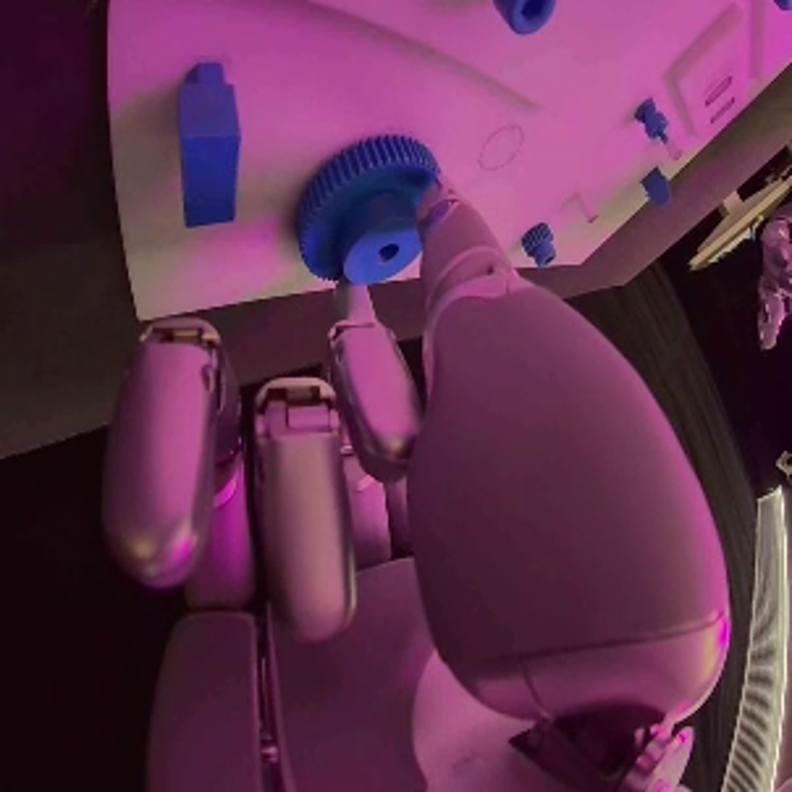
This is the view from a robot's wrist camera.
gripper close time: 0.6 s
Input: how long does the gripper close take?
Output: The gripper close time is 0.6 s.
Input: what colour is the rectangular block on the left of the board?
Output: Blue
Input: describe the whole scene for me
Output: A robotic hand is holding a blue gear by its fingers over a pale board. Several other blue parts, including a rectangular block and smaller gear-like pieces, sit on the board. The scene is lit in pink-purple light and the surroundings are dark.
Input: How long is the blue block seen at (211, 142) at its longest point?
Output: 32 millimeters
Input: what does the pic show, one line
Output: A robot hand gripping a blue gear at a board with other blue parts on it, under pink lighting.
